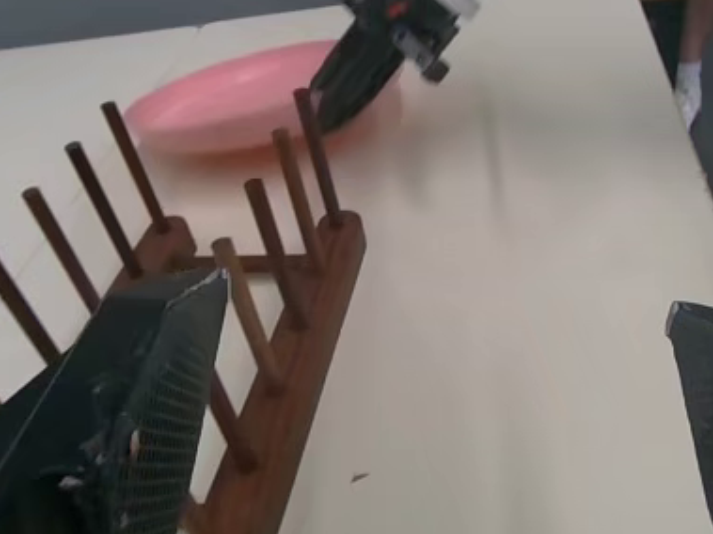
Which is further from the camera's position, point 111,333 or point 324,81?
point 324,81

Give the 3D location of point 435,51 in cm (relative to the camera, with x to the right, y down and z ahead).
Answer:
(4.1, -11.0, 37.8)

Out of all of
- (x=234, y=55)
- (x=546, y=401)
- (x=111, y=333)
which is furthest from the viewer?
(x=234, y=55)

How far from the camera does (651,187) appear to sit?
39.7 cm

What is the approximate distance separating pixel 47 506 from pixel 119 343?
1.8 centimetres

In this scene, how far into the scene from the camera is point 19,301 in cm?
27.0

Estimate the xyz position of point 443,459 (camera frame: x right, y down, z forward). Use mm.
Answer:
(35, 77, 295)

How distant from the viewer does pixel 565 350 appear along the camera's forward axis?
324 millimetres

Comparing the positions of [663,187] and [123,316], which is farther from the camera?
[663,187]

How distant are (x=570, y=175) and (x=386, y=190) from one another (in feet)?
0.363

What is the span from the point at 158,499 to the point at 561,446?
237mm

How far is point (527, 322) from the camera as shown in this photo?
0.343 metres

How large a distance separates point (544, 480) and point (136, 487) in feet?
0.766

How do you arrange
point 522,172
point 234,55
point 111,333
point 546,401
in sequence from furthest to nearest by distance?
point 234,55
point 522,172
point 546,401
point 111,333

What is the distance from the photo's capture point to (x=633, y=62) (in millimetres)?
493

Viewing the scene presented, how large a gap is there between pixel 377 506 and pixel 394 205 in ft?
0.667

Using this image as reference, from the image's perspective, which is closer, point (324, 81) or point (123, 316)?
point (123, 316)

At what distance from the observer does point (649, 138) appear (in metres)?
0.430

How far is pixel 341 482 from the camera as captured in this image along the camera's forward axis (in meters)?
0.300

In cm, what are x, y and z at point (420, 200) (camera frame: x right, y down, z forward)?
(3.8, -4.0, 44.1)

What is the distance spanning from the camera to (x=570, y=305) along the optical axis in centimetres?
34.4

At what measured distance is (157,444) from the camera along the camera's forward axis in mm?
75

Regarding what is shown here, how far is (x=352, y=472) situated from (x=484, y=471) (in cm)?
5.4
